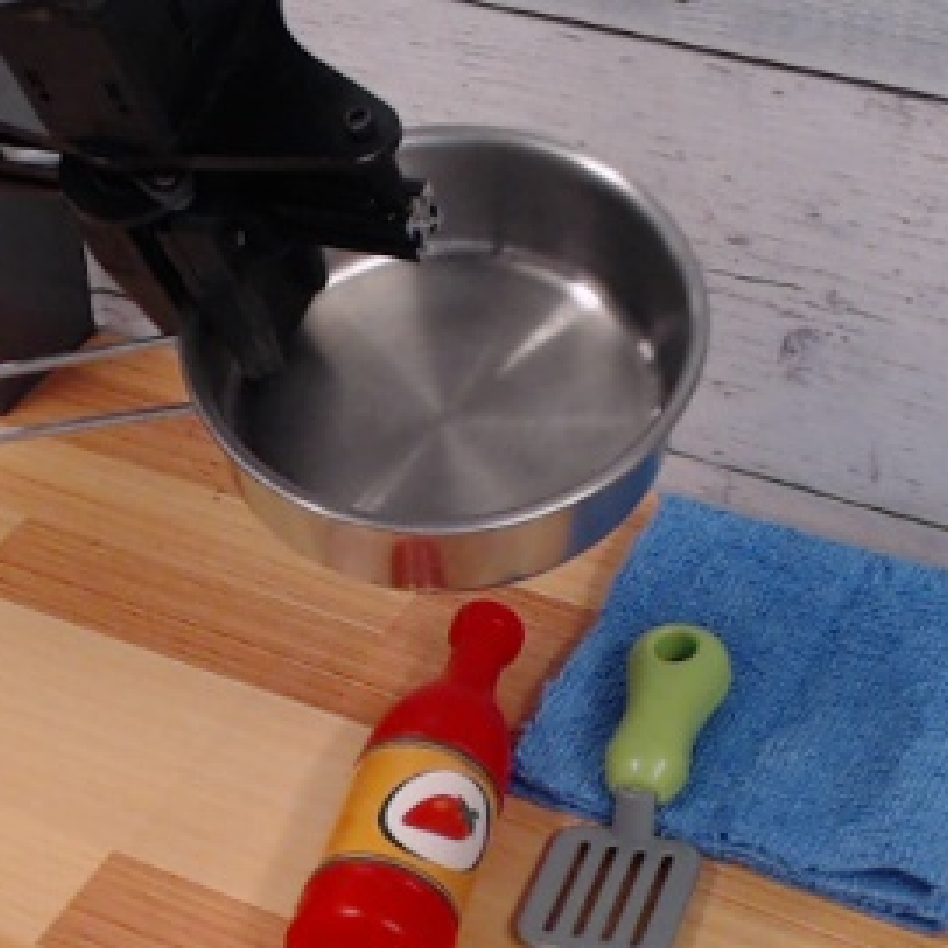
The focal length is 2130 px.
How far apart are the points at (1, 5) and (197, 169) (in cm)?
6.4
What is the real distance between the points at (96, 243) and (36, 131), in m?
0.027
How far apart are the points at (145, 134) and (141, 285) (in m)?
0.050
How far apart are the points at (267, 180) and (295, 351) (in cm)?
4.3
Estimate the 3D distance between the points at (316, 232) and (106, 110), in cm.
4.4
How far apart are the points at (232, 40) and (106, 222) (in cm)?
4.2
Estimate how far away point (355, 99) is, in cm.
36.4
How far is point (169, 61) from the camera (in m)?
0.362
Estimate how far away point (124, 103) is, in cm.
36.3
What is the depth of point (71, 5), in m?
0.342
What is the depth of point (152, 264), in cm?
41.1
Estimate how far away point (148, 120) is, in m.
0.365
